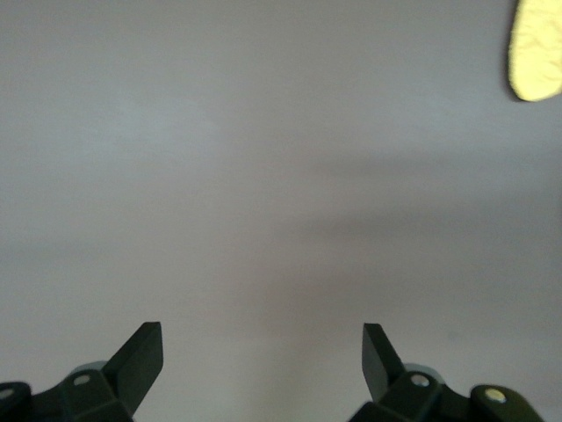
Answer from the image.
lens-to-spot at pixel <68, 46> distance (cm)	50
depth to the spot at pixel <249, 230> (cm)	57
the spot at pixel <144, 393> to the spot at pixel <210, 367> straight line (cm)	53
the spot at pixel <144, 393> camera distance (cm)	13
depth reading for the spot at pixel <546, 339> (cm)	64
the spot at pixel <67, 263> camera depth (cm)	56
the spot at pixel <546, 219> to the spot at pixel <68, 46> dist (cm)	83
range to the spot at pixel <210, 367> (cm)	61
